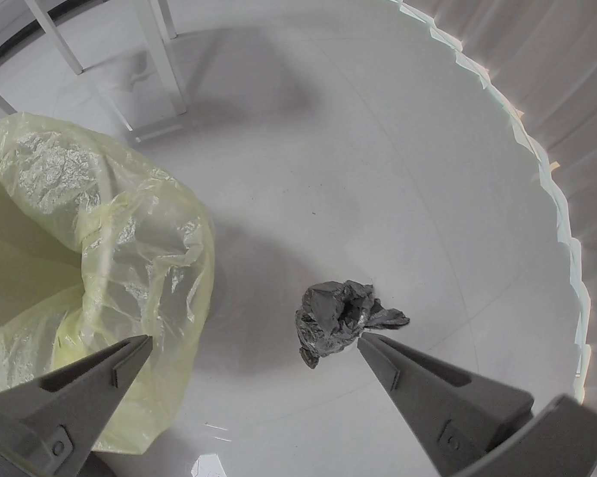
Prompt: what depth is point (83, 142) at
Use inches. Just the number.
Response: 4.0

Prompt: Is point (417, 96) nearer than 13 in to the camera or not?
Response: no

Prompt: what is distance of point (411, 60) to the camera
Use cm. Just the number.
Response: 57.3

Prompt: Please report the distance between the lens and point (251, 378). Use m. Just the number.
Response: 0.296

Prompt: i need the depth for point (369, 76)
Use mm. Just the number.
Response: 502

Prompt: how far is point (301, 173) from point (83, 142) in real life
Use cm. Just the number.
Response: 33.1

